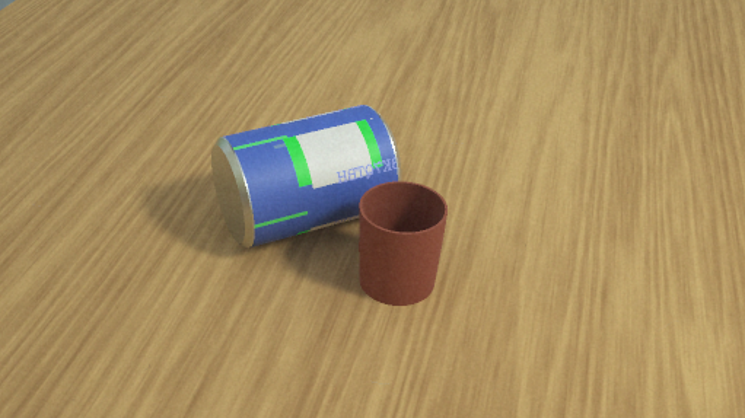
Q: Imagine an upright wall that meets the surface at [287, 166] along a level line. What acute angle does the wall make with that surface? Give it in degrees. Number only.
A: 49
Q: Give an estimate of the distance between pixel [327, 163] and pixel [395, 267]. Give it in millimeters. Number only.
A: 81
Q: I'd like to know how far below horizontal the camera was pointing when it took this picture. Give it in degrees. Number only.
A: 37
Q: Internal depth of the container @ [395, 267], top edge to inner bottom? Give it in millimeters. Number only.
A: 56
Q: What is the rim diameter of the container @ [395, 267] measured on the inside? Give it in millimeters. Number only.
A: 49
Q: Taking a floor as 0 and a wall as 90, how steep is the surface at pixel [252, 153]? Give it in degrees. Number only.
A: 19
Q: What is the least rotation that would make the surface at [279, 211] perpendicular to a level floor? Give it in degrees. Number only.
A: 7
